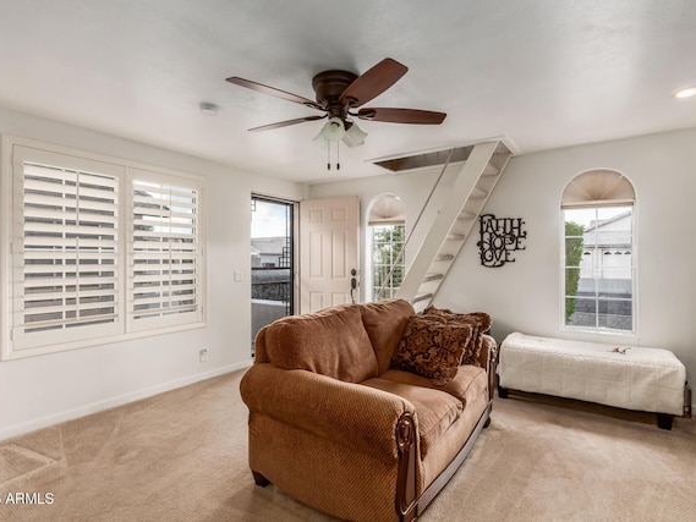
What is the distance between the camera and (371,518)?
1.78 meters

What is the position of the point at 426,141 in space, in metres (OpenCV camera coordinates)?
(0.73, -1.11, 3.61)

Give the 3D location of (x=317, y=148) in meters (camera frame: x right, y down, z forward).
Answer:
(-0.30, -1.11, 3.86)

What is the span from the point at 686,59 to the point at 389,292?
11.8 ft

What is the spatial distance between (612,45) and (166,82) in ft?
8.24

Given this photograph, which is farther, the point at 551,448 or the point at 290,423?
the point at 551,448

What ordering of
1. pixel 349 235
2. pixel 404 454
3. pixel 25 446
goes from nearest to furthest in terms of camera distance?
pixel 404 454 → pixel 25 446 → pixel 349 235

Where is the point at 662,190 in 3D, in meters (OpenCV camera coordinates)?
(2.76, -0.62, 3.35)

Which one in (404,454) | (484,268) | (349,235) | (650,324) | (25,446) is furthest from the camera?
(349,235)

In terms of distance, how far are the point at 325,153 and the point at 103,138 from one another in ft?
6.50

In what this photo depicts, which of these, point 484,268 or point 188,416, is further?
point 484,268

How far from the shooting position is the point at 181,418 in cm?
323

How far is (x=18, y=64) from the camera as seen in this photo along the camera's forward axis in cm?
225

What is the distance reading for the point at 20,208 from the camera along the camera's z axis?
117 inches

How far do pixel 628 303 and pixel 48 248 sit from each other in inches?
197

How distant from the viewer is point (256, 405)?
2147 millimetres

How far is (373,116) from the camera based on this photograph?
233 centimetres

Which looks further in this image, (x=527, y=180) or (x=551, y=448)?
(x=527, y=180)

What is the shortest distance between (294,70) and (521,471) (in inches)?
109

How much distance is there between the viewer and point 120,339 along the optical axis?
355cm

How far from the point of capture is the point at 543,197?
12.8 ft

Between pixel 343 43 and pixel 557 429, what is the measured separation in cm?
307

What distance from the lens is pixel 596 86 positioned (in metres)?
2.43
